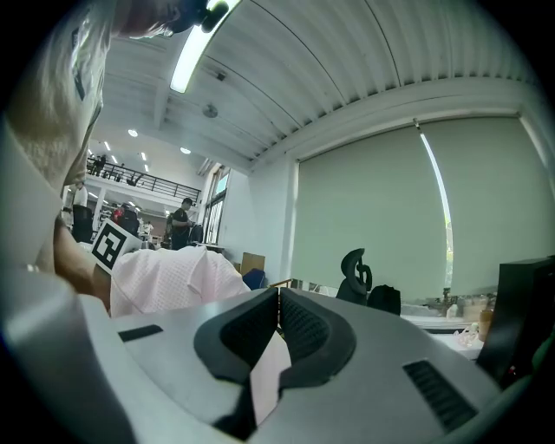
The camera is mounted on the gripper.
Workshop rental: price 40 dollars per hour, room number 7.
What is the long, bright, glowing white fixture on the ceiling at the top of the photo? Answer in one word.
Light
Looking at this photo, would you say the spot at column 237, row 163 is nearer to the camera than the spot at column 255, row 246? Reply YES or NO.
NO
How far back from the lens is the garment at pixel column 173, row 278?
~0.13 metres
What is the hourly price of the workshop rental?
40 dollars per hour
depth of the spot at column 201, row 284
~0.15 metres
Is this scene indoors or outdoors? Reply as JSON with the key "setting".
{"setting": "indoors"}
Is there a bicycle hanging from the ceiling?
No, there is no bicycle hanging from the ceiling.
What's the range from the camera to the spot at column 184, row 158?
~6.11 metres
